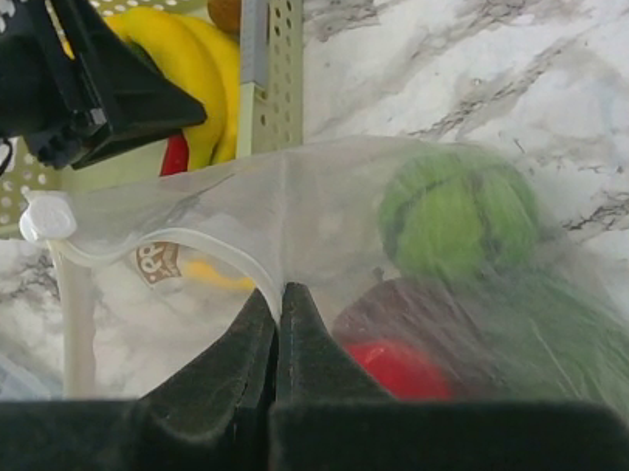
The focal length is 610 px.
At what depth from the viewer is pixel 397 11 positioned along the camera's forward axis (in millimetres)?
421

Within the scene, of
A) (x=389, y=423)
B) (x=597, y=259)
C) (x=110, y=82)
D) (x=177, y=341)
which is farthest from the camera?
(x=177, y=341)

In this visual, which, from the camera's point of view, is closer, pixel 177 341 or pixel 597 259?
pixel 597 259

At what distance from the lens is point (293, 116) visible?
428mm

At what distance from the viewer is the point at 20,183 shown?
537 mm

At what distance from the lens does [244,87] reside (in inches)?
14.45

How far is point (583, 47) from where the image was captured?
0.351m

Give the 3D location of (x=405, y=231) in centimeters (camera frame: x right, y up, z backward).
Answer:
(4.6, 0.2, -31.4)

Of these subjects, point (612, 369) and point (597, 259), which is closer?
point (612, 369)

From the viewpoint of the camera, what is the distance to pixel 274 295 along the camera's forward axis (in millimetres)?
132

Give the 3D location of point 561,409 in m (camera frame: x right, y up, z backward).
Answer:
(0.014, -0.010, -0.034)

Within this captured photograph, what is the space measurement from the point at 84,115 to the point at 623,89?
0.300m

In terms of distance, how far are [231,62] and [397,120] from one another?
133 millimetres

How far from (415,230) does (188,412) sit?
0.808ft

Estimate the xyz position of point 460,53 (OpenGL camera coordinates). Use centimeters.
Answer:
(9.4, 11.8, -38.9)

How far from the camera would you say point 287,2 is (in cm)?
44.1

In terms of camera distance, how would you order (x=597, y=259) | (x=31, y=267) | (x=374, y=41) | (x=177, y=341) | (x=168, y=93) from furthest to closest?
(x=31, y=267) → (x=177, y=341) → (x=374, y=41) → (x=168, y=93) → (x=597, y=259)

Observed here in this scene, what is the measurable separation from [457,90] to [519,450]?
37.7cm

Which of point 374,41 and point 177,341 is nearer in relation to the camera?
point 374,41

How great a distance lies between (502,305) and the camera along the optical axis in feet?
1.032

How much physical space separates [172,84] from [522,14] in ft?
0.746

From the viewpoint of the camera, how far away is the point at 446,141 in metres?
0.382

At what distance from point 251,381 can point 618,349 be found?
0.276m
